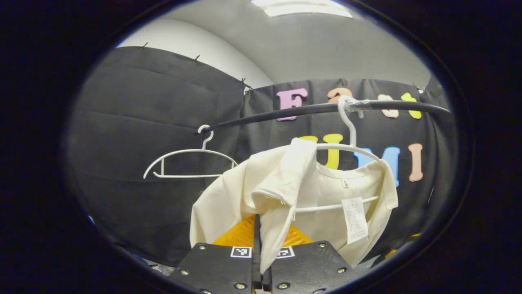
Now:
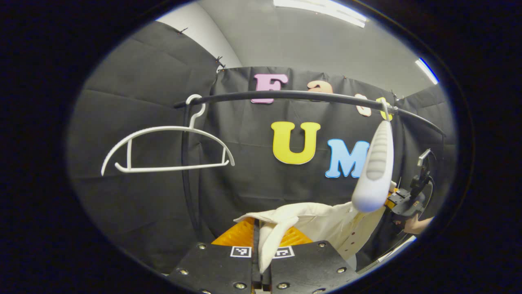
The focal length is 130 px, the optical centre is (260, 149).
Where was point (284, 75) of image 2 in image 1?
[303, 88]
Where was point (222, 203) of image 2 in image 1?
hidden
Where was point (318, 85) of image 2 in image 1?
[338, 93]
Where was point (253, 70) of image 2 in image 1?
[275, 87]
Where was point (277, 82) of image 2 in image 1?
[298, 97]
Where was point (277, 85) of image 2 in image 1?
[298, 100]
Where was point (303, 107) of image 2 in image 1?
[325, 119]
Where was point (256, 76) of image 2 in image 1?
[278, 93]
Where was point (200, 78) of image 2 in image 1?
[229, 101]
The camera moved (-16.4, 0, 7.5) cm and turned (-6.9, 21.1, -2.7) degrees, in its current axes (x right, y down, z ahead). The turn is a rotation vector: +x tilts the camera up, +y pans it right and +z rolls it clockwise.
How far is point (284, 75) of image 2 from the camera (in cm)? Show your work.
Match in image 1: (303, 88)
Lens distortion: too large to triangulate
Depth by eye ≈ 97.4 cm
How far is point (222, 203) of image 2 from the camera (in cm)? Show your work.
Match in image 1: hidden, so can't triangulate
Depth by eye ≈ 82.8 cm
